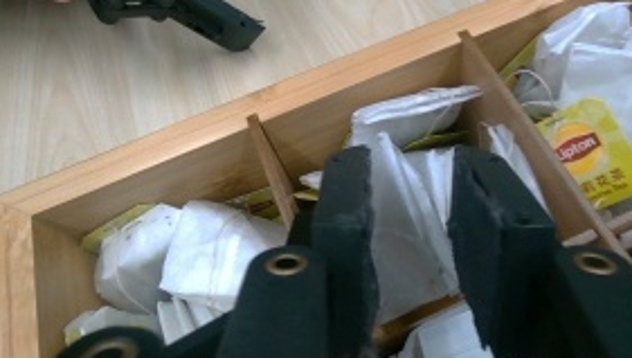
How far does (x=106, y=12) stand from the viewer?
21.9 centimetres

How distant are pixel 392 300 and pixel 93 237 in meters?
0.101

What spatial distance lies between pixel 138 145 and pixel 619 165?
14.1 centimetres

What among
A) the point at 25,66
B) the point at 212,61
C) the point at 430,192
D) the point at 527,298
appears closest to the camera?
the point at 527,298

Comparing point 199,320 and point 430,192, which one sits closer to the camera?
point 430,192

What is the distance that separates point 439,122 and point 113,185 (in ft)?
0.330

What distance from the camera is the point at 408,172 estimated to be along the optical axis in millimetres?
114

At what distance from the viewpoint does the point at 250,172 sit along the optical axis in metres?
0.166

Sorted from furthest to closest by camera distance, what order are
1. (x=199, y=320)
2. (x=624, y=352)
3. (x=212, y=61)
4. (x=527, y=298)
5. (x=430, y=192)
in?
(x=212, y=61), (x=199, y=320), (x=430, y=192), (x=527, y=298), (x=624, y=352)

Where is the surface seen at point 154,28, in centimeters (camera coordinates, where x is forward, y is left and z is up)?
(28.1, 9.0, 8.5)

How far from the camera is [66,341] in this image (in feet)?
0.452

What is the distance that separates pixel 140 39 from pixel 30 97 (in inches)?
2.55

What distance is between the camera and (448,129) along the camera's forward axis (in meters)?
0.164

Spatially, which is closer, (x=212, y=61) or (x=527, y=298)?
(x=527, y=298)

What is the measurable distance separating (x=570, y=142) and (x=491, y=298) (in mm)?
85

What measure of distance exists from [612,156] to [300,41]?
0.558 feet

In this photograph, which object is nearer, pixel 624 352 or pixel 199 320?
pixel 624 352

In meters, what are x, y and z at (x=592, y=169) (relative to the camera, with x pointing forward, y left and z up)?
(0.135, -0.081, 0.002)

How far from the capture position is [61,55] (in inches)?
11.27

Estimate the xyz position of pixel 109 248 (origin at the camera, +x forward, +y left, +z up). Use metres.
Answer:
(0.163, 0.064, -0.022)

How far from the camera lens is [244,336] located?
5.8 cm

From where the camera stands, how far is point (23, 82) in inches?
11.09

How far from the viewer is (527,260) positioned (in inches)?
2.75
